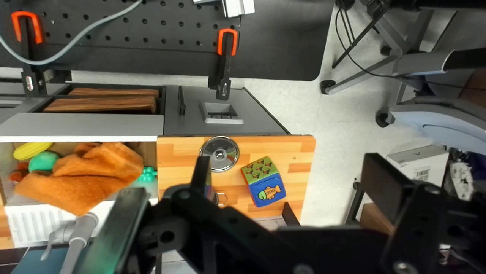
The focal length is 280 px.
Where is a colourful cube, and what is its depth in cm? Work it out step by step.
Position in the image: (264, 182)
Opposite edges: (255, 161), (273, 203)
Span in pixels = sqrt((273 - 255)**2 + (203 - 161)**2) = 46 px
Real span ~ 11.0 cm
Depth = focal length * real span / span in pixels = 280 * 11.0 / 46 = 67.0 cm
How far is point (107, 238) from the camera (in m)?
0.087
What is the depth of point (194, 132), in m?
0.685
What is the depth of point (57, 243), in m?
0.618
